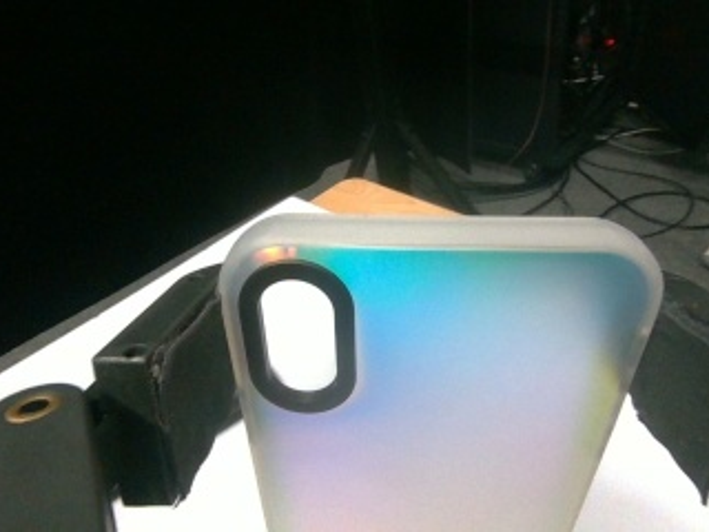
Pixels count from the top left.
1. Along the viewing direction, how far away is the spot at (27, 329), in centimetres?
The camera is 97.8 centimetres from the spot at (27, 329).
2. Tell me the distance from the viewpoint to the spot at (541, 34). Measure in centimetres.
Maybe 124.3 centimetres.
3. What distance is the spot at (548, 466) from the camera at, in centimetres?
Maybe 8.4 centimetres.
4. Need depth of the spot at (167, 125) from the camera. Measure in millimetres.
Close to 1060 millimetres.
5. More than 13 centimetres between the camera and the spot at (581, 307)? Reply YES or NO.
NO.
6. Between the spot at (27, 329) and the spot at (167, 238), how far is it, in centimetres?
approx 33.3 centimetres
